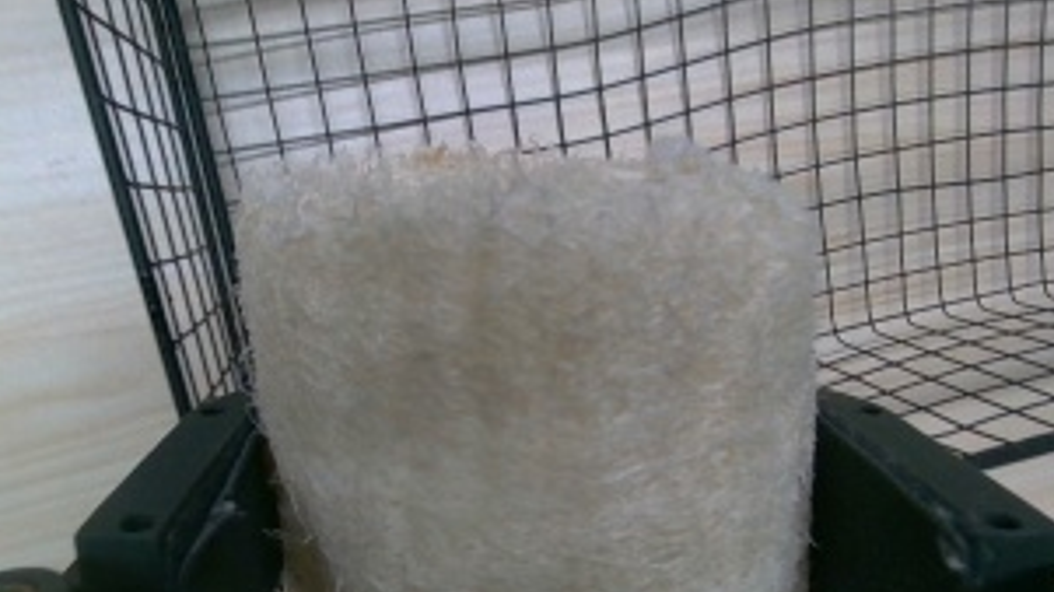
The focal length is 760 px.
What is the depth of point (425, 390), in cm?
7.0
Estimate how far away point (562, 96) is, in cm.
20.9
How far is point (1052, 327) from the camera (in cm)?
25.7
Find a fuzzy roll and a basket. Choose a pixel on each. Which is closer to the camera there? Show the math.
Fuzzy roll: at (527, 313), depth ~ 6.7 cm
Basket: at (968, 103), depth ~ 23.3 cm
Depths: 6.7 < 23.3
Closer: fuzzy roll
